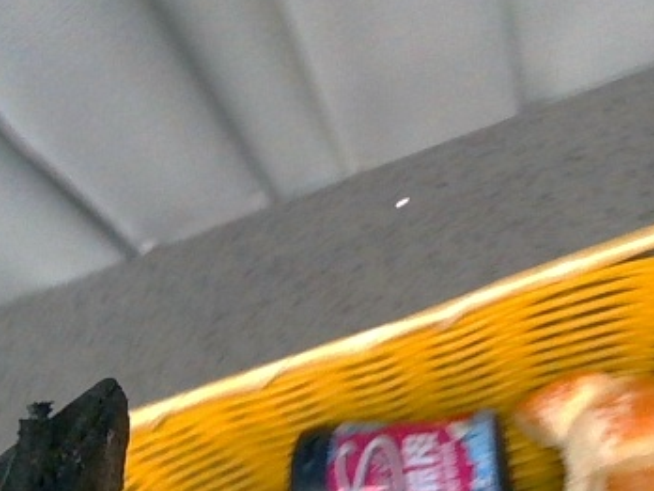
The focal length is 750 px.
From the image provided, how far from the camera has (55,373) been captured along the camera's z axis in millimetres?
402

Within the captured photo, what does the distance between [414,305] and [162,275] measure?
0.14 m

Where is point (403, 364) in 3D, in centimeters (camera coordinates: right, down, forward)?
(3.0, 4.6, 29.1)

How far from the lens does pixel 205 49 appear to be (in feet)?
1.12

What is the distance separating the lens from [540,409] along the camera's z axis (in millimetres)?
275

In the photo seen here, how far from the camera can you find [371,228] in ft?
1.29

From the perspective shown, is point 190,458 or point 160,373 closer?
point 190,458

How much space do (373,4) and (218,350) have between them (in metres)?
0.18

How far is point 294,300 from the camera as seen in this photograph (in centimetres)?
38.2

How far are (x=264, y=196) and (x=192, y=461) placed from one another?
0.16 m

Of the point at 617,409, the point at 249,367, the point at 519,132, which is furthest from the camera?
the point at 519,132

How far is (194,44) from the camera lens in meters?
0.34

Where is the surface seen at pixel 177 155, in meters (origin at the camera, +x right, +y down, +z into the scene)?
(-0.072, -0.044, 0.370)

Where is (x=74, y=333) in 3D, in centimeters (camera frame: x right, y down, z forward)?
(-13.7, 4.8, 41.3)

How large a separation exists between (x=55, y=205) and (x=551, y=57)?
267mm

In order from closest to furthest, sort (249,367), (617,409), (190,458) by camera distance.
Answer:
(617,409)
(190,458)
(249,367)

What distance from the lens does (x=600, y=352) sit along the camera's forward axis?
0.29 metres

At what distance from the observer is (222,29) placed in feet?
1.10

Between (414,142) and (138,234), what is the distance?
0.16m

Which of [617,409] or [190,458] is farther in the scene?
[190,458]

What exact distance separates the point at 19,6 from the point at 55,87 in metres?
0.04

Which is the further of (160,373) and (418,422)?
(160,373)

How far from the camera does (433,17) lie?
33.4cm
